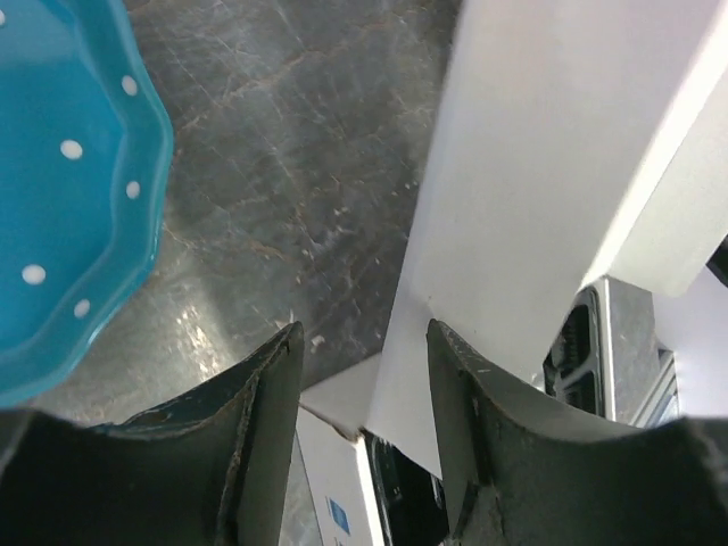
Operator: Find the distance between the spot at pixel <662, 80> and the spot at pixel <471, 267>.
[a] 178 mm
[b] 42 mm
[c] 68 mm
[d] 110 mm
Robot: c
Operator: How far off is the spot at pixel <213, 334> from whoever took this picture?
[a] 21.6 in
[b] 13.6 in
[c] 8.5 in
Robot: c
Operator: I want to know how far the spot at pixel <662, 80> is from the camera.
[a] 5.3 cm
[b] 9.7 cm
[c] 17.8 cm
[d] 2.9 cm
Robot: b
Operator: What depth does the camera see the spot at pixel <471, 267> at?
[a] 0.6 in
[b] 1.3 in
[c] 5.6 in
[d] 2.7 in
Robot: c
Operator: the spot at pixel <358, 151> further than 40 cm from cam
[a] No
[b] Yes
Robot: a
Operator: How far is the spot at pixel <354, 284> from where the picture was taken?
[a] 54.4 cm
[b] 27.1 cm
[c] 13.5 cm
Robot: b
